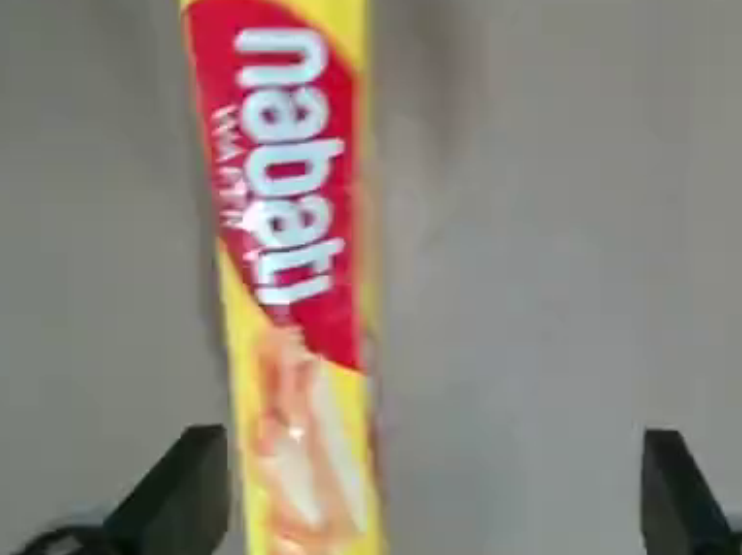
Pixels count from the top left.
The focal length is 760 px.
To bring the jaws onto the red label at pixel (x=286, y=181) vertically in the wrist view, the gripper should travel 5.4 cm up.
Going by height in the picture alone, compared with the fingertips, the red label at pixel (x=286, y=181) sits higher.
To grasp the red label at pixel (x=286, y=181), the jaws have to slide left.
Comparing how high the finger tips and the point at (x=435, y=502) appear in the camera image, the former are higher.
